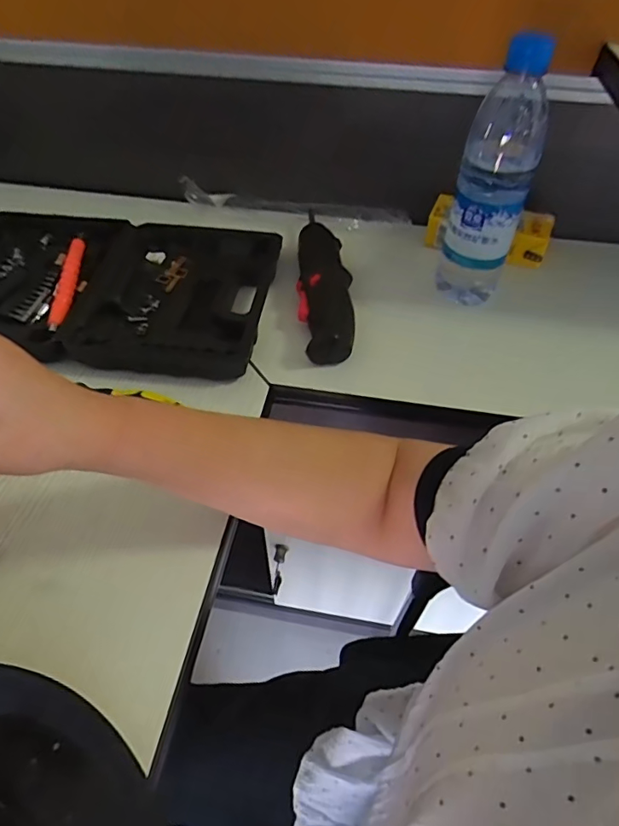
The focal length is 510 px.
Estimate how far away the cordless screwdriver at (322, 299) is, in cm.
51.2
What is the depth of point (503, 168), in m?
0.429
